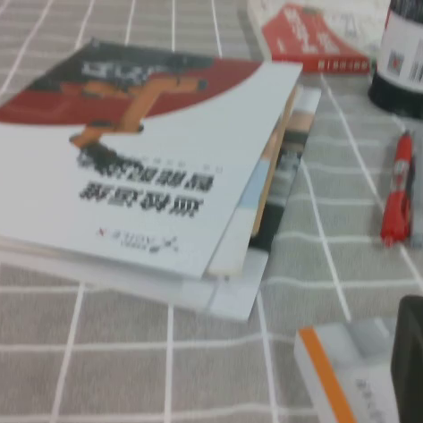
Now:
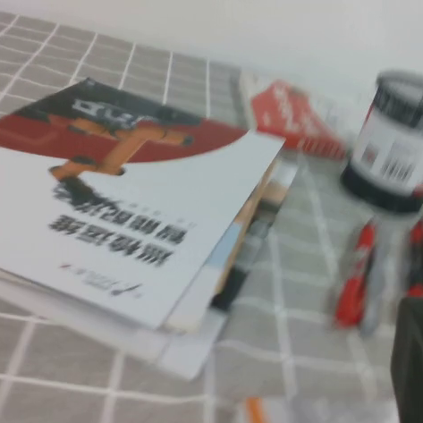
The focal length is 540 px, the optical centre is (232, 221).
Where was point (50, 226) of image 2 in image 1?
[80, 195]
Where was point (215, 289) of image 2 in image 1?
[252, 229]
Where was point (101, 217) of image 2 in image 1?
[128, 178]
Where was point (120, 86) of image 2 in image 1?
[126, 40]
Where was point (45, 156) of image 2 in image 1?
[62, 126]
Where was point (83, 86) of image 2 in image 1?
[89, 48]
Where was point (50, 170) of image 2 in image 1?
[70, 140]
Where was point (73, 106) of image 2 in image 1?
[83, 71]
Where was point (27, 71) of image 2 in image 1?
[32, 44]
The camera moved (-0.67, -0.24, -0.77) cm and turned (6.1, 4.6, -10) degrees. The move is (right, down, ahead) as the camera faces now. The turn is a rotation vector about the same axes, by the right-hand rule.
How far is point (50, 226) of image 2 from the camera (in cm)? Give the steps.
In image 1: (80, 195)
Lens distortion: small
Without the rotation = (80, 195) rotated by (-6.1, -4.6, 10) degrees = (35, 222)
Parallax in x = 35 − 50 = -15 px
Pixels from centre = 35 − 232 = -197 px
Depth = (focal length × move right − pixels from centre × move ahead) ÷ parallax = (540 × (-0.67) − (-197) × (-0.77)) ÷ (-15) = (-361.8 − 151.69) ÷ (-15) = -513.49 ÷ (-15) = 34.2 cm
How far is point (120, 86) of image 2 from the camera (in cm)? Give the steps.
In image 1: (126, 40)
Lens distortion: small
Without the rotation = (126, 40) rotated by (-6.1, -4.6, 10) degrees = (112, 80)
Parallax in x = 112 − 120 = -8 px, too small to triangulate
Depth ≈ 58.6 cm
